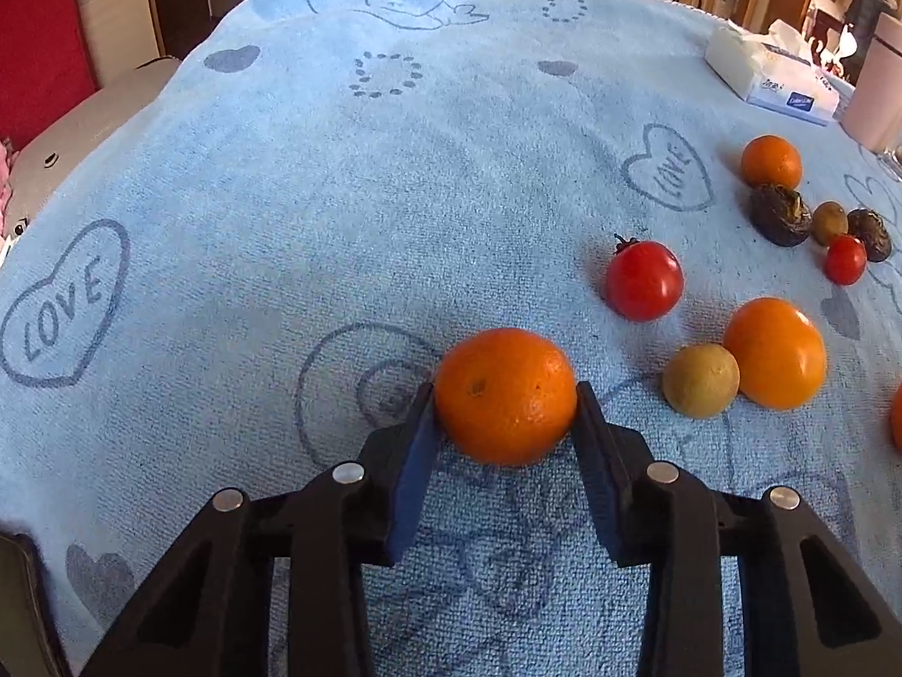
Query: Treating the image as a 2D array with row 0 at the bottom, is the large glossy orange fruit at (507, 385) in a lower-numbered row than the red tomato at (646, 282)?
(1) yes
(2) no
Result: 1
Query: If the left half of the photo were blacked out, could you still see the red tomato at (646, 282)?
(1) yes
(2) no
Result: 1
Query: To help someone find the red tomato at (646, 282), should I tell them to look right of the large glossy orange fruit at (507, 385) in the image?
(1) no
(2) yes
Result: 2
Query: If you pan a magnifier upward starting at the photo's bottom edge, which of the red tomato at (646, 282) or the large glossy orange fruit at (507, 385) does it pass over first?
(1) the red tomato
(2) the large glossy orange fruit
Result: 2
